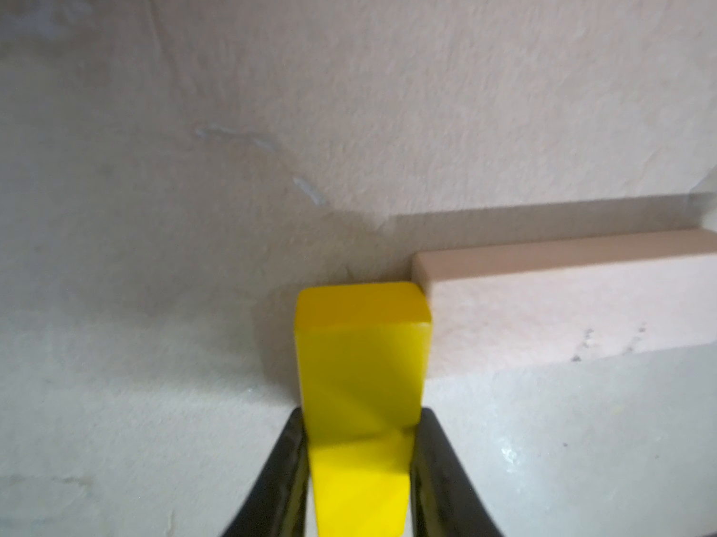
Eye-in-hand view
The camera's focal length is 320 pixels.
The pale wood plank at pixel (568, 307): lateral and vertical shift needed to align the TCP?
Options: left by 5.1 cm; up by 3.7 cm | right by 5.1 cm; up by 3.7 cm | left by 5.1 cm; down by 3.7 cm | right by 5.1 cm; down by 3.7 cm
right by 5.1 cm; up by 3.7 cm
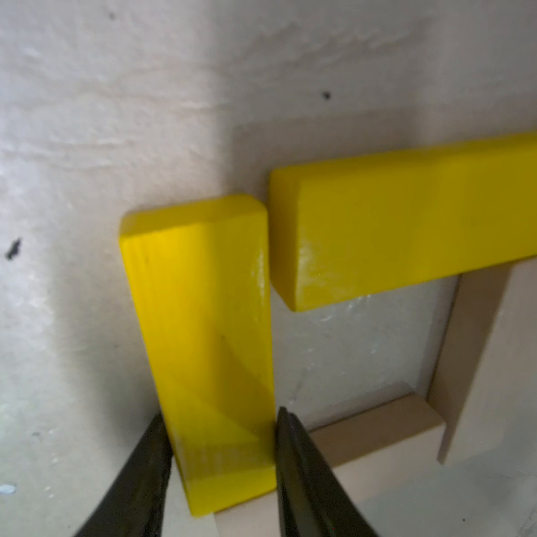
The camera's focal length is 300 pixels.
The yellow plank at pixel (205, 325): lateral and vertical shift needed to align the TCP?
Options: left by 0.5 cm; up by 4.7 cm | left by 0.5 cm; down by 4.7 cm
left by 0.5 cm; up by 4.7 cm
